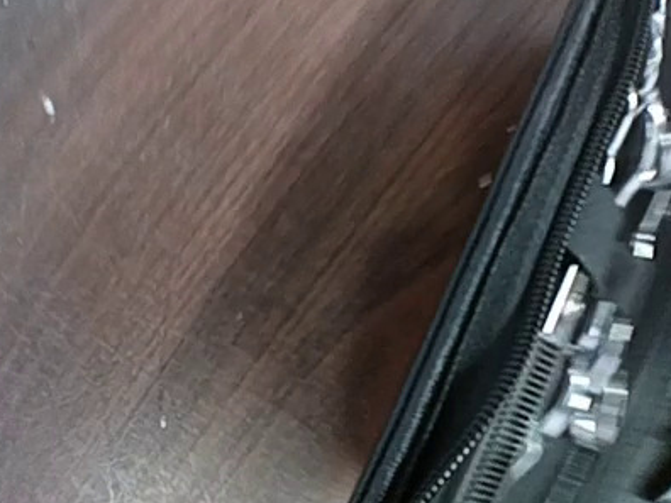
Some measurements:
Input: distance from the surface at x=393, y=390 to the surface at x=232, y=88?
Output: That's roughly 110 millimetres.
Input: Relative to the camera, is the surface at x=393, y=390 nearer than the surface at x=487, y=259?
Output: no
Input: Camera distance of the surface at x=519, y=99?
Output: It's about 185 millimetres away.
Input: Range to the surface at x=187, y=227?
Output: It's roughly 177 millimetres from the lens.
